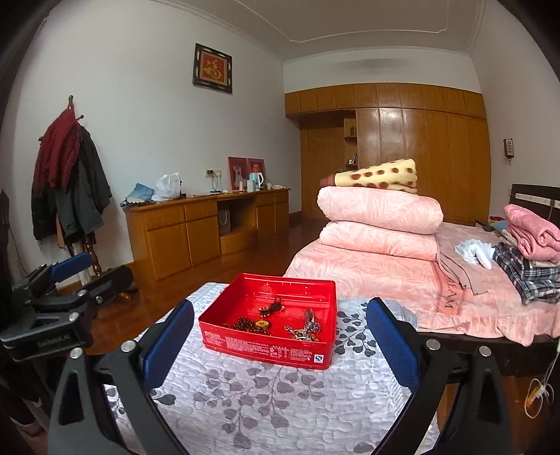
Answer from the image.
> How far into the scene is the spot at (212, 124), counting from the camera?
232 centimetres
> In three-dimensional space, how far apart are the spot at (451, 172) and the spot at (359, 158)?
157 centimetres
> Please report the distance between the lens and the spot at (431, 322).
67 centimetres
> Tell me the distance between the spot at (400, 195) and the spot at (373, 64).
339 centimetres
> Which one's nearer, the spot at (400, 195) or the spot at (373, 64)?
The spot at (400, 195)
